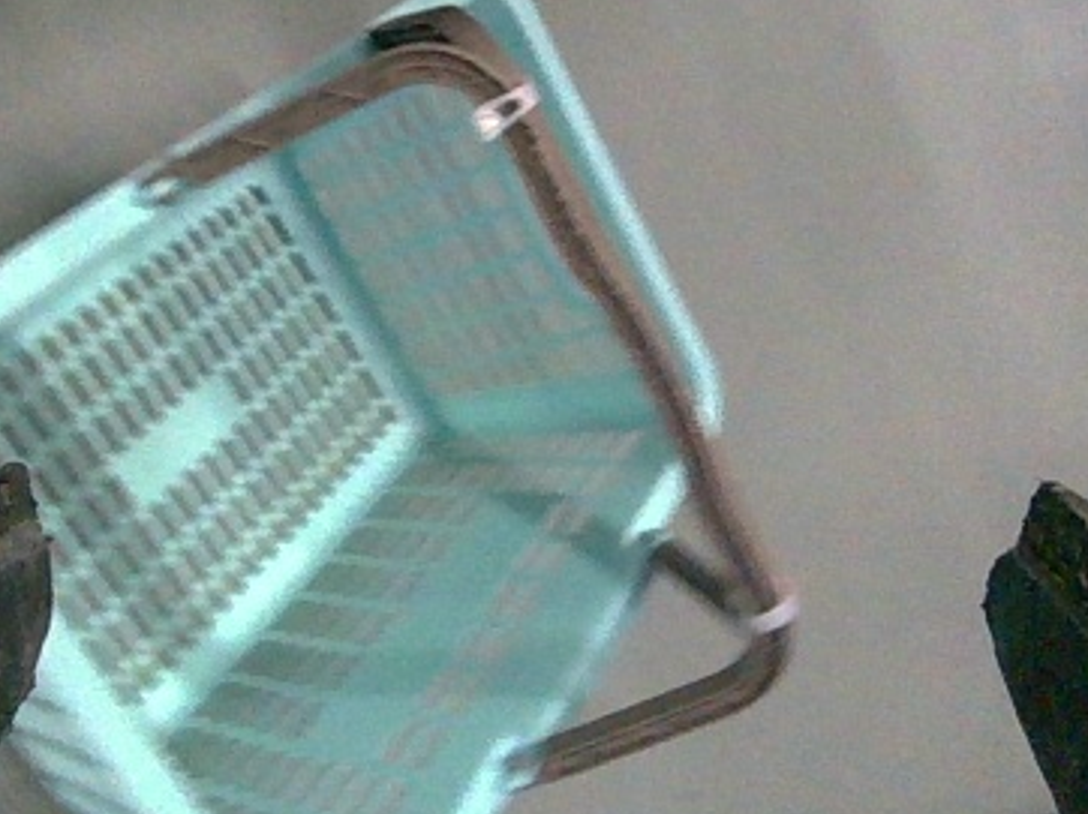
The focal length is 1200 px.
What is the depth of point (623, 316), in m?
0.44
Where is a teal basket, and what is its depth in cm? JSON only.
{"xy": [398, 211], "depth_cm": 69.8}
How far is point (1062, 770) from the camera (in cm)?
9.0
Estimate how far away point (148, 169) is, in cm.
43.6
